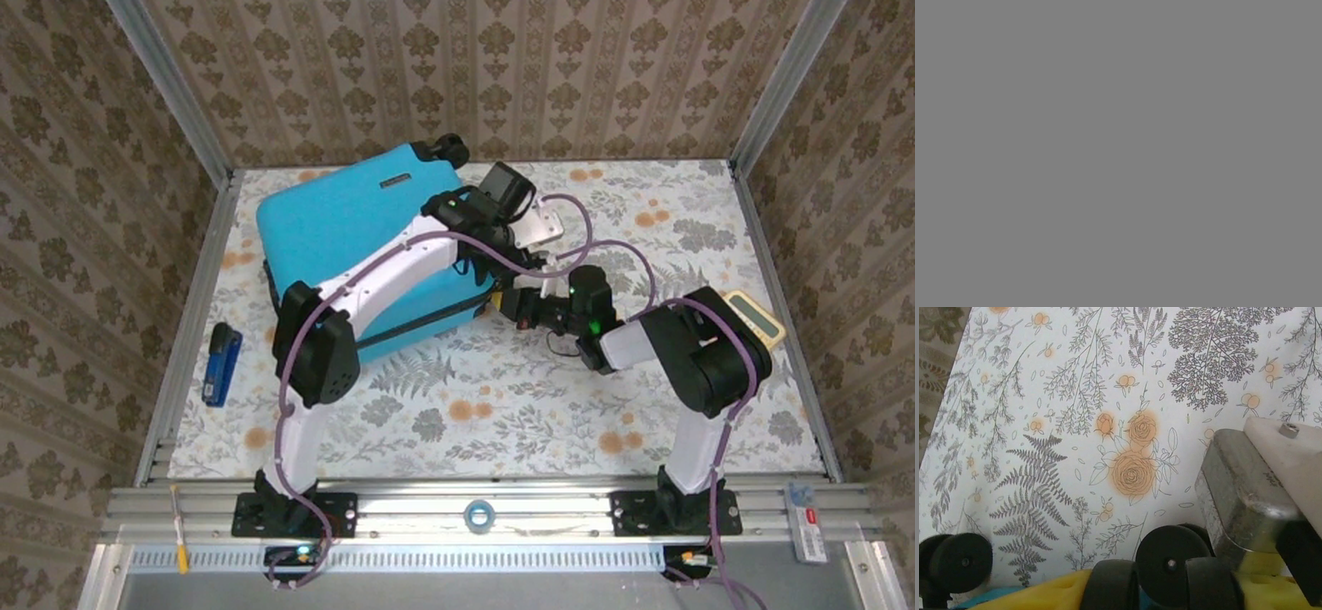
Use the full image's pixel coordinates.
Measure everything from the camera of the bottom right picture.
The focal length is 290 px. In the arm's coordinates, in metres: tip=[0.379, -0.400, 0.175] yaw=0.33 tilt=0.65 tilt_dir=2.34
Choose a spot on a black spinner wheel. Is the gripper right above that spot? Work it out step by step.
Black spinner wheel: at (1169, 560)
Where the gripper would land: (1162, 582)
Offset right in the image: about -0.029 m, ignoring height (the point only appears right of the landing spot because of the viewpoint)
Offset up in the image: about -0.011 m, ignoring height (the point only appears above the landing spot because of the viewpoint)
Image right, in the arm's axes = (cos(yaw), sin(yaw)) = (cos(0.33), sin(0.33)) = (0.946, 0.324)
Image up, in the arm's axes = (-sin(yaw), cos(yaw)) = (-0.324, 0.946)
Move = offset right * image right + offset up * image up = -0.029 * (0.946, 0.324) + (-0.011) * (-0.324, 0.946) = (-0.024, -0.020) m
Goal = tip + move = (0.379, -0.400) + (-0.024, -0.020) = (0.355, -0.420) m
Distance to move = sqrt((-0.024)^2 + (-0.020)^2) = 0.031 m
Lined up (within 0.02 m)? 0.031 >= 0.02, so no
